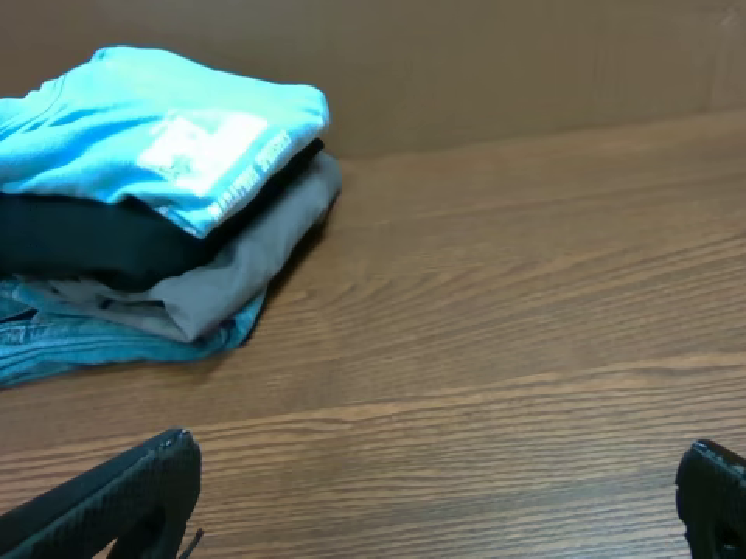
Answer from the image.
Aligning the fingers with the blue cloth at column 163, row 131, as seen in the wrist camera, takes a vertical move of 14 mm up.
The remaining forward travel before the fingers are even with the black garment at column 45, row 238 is 221 mm.
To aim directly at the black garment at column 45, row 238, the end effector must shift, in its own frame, down.
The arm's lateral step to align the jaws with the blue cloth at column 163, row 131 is 188 mm to the left.
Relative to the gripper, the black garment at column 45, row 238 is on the left.
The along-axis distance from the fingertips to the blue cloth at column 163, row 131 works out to 275 mm.
